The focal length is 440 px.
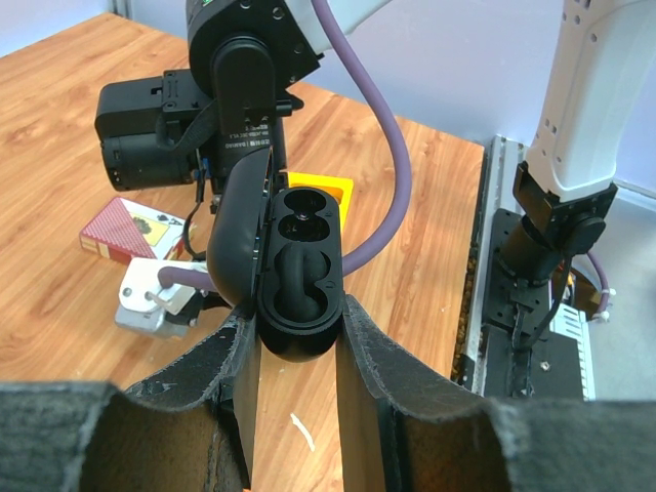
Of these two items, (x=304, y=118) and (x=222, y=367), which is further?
(x=304, y=118)

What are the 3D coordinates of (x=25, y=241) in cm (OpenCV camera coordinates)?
(-29.6, -0.5, 41.5)

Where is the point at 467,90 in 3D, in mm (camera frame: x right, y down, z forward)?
(227, -253, 735)

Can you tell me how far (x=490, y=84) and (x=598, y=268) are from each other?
0.336m

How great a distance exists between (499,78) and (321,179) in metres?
0.365

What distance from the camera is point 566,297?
1.751ft

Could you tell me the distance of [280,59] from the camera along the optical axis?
0.246m

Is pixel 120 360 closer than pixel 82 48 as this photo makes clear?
Yes

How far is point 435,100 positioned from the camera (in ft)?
2.501

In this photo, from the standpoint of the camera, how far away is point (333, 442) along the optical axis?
0.355 metres

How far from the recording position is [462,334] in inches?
18.31

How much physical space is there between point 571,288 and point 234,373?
1.830ft

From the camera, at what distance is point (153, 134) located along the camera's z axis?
277 millimetres

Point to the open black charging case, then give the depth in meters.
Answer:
(303,257), 0.125 meters

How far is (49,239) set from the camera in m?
0.423

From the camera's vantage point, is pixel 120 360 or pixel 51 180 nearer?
pixel 120 360

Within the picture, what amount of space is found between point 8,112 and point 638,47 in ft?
2.159

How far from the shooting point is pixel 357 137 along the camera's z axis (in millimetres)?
669
